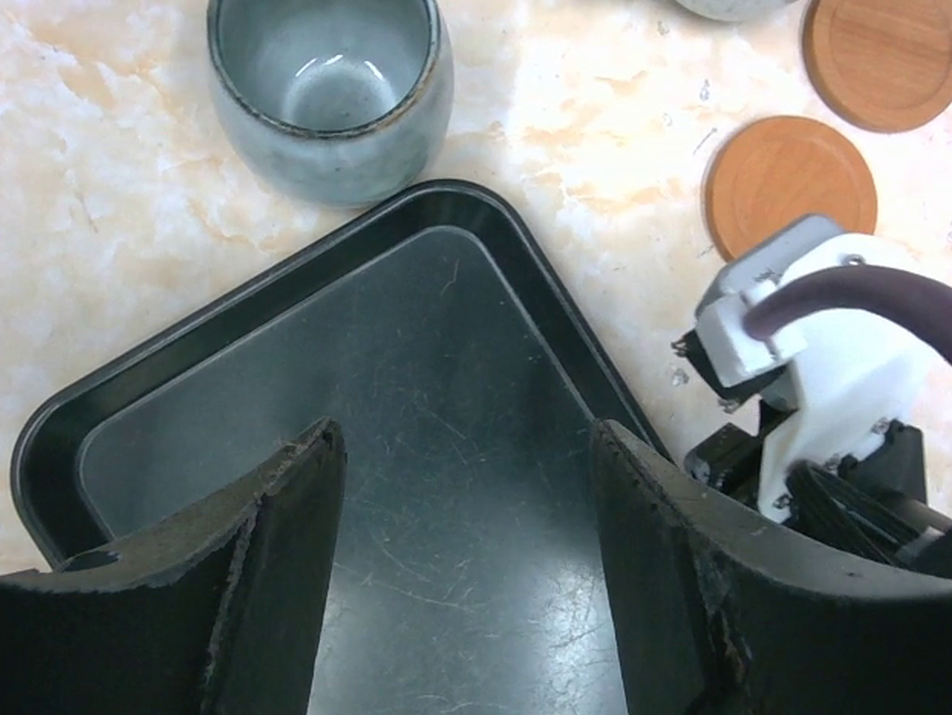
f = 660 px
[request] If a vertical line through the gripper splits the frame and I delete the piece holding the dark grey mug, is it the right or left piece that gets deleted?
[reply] Left
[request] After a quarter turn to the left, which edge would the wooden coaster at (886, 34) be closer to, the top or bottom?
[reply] Top
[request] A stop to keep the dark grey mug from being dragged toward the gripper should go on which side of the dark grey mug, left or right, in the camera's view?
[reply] Right
